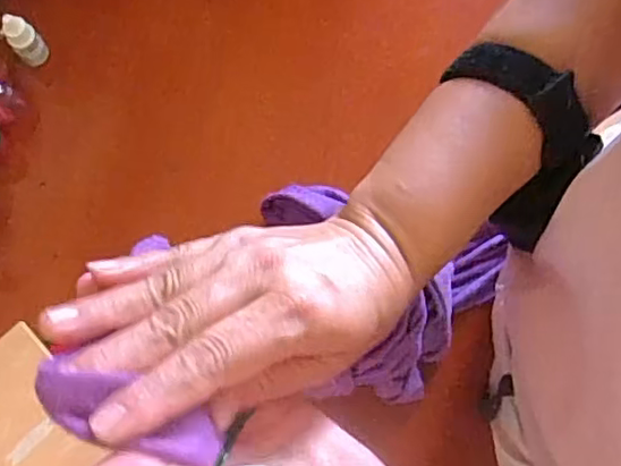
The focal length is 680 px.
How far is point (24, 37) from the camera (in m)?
0.498
